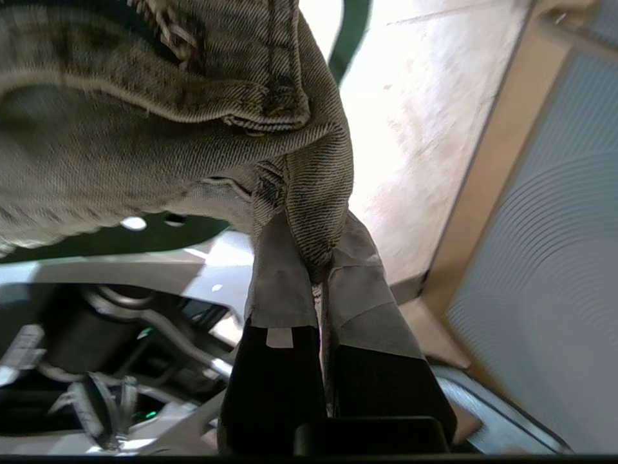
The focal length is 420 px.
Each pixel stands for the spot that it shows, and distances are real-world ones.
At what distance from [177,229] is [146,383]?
1.345 ft

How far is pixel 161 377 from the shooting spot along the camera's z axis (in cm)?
68.4

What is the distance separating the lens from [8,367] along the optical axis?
0.507 meters

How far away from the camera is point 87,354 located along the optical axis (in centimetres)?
60.7

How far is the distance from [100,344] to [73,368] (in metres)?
0.070

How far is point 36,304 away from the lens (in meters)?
0.460

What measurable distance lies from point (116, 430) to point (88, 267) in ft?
0.649

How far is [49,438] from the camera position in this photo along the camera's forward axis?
2.135ft

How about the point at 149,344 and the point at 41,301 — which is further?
the point at 149,344

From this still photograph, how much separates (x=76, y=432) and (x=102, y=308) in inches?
11.21

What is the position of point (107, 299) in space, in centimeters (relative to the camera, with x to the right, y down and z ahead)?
(-28.6, 9.6, 56.8)

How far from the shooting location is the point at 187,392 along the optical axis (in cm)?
70.7

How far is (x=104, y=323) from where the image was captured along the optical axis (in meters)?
0.580

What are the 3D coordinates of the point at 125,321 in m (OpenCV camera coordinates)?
(-0.272, 0.133, 0.592)

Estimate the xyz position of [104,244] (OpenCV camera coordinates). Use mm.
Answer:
(-189, 12, 369)

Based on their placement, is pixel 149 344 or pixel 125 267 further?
pixel 149 344

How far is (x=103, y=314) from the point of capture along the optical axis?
0.573 m

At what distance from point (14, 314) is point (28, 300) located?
2.6 centimetres

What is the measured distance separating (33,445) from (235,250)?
49.1cm

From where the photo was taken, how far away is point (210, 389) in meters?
0.710
